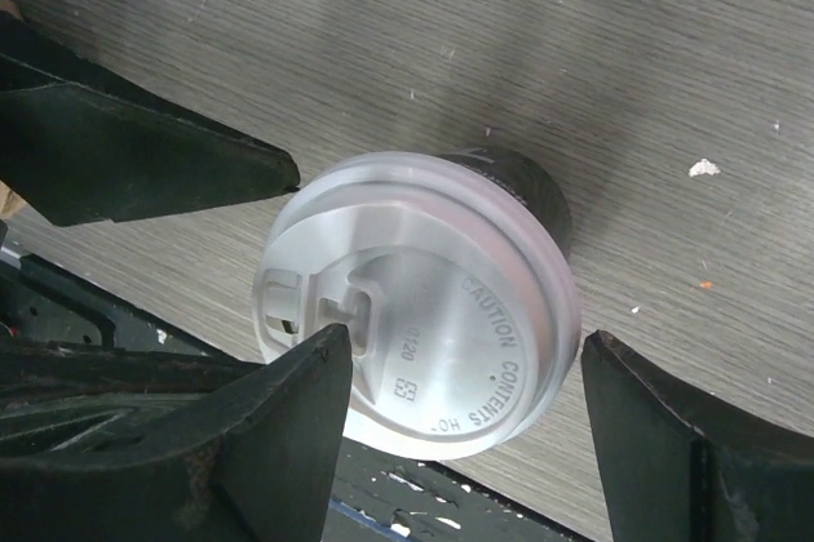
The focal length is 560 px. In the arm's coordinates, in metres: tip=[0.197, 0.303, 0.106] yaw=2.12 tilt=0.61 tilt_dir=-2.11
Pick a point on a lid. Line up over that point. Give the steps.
Lid: pixel (410, 257)
Spot straight below the gripper: (466, 341)
Gap right in the image ≈ -0.009 m
Gap up in the image ≈ 0.028 m
Image right, in the arm's axes = (cos(yaw), sin(yaw)) = (cos(2.12), sin(2.12)) = (-0.522, 0.853)
Image up, in the arm's axes = (-sin(yaw), cos(yaw)) = (-0.853, -0.522)
Move = gap right × image right + gap up × image up = -0.009 × (-0.522, 0.853) + 0.028 × (-0.853, -0.522) = (-0.019, -0.022) m
New position = tip + move = (0.197, 0.303) + (-0.019, -0.022) = (0.178, 0.281) m
Length of the move = √((-0.019)² + (-0.022)²) = 0.029 m
Already lined up (within 0.02 m)? 0.029 ≥ 0.02, so no
